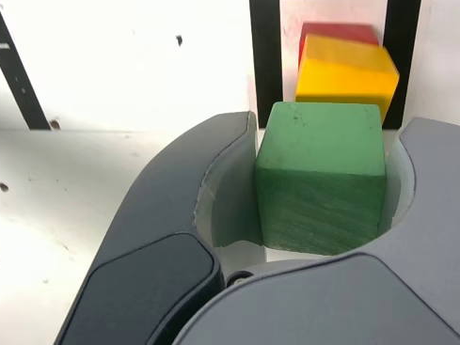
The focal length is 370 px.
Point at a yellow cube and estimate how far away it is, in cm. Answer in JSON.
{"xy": [339, 70], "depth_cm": 15.2}
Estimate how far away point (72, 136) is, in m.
0.294
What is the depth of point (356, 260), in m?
0.062
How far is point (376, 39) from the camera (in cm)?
21.5
